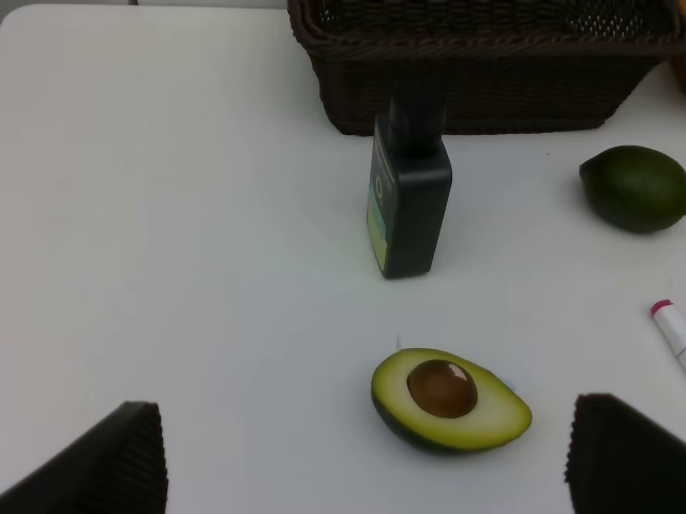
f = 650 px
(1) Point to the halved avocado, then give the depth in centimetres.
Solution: 450,398, 36 centimetres
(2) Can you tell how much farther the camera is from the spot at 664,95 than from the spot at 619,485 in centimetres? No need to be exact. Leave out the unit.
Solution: 50
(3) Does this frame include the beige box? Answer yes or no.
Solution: no
